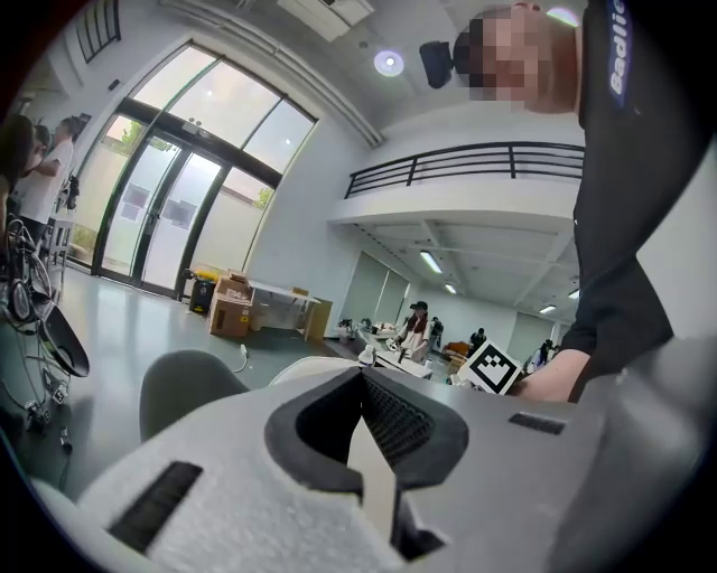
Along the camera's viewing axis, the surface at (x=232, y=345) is 67.1 inches out.
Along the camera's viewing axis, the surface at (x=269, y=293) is 102.4 inches out.
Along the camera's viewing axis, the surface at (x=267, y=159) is 99.2 inches out.
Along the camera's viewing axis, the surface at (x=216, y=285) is 78.8 inches out.
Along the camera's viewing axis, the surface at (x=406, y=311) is 254.3 inches out.
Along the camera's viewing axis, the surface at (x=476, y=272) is 149.0 inches out.
